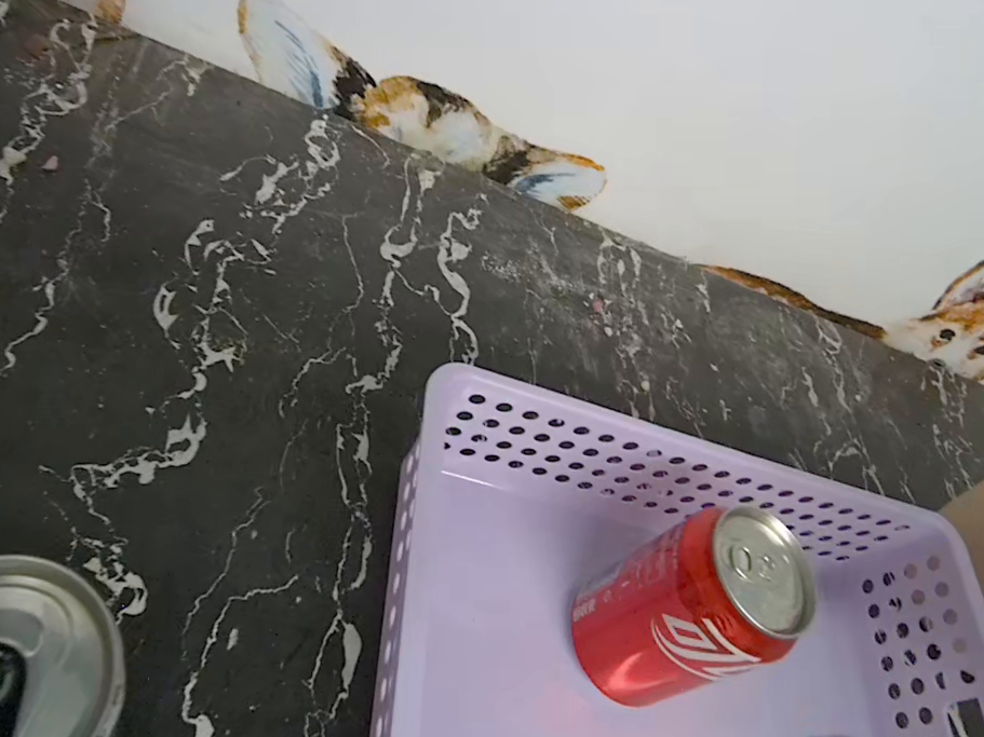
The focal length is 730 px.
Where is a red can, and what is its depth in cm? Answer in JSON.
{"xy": [704, 608], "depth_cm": 30.7}
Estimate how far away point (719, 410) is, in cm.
52.5
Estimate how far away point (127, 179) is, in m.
0.426
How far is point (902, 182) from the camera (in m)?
0.557
